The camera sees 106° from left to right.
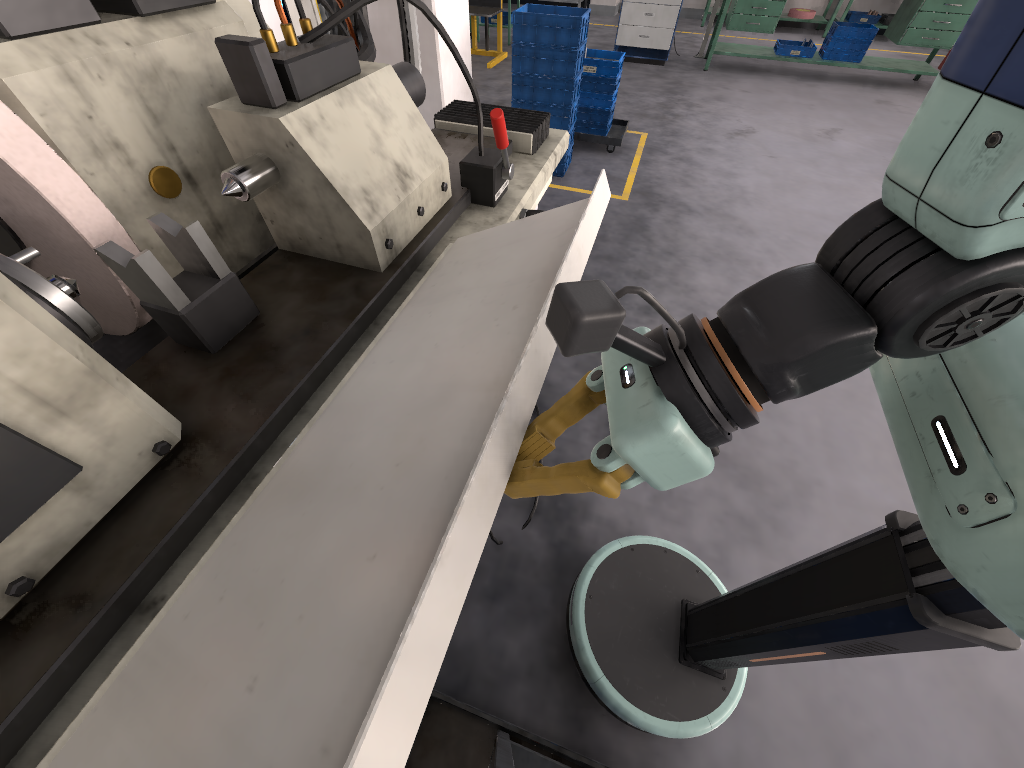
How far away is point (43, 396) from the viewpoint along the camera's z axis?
10.49 inches

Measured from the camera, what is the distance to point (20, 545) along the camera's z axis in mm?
275

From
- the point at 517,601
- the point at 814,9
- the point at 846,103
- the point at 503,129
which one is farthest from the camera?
the point at 814,9

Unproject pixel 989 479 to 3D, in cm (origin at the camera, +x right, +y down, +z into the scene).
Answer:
(21.0, 4.2, 16.9)

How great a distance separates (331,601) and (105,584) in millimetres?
227

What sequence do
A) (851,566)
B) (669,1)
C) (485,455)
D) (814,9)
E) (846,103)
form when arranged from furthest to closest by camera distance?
1. (814,9)
2. (669,1)
3. (846,103)
4. (851,566)
5. (485,455)

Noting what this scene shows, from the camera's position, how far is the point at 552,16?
2.241 m

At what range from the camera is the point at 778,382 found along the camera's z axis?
0.551 feet

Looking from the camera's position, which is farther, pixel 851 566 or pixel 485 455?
pixel 851 566

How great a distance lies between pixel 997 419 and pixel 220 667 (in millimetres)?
427

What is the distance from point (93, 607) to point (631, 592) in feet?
3.285

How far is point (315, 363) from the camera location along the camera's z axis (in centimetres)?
45.1

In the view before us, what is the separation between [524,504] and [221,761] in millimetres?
1175

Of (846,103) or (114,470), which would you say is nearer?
(114,470)

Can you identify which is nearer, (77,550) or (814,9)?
(77,550)

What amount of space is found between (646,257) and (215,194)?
214.5cm

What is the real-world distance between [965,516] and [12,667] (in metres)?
0.583

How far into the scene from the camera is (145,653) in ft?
0.870

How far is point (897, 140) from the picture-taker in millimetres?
3523

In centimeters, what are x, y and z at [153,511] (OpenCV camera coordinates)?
(-31.7, 11.3, 34.0)

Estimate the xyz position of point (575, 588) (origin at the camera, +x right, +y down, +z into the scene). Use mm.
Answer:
(166, 534, 1004)

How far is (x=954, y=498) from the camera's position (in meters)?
0.182

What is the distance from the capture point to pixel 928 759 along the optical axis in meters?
0.949
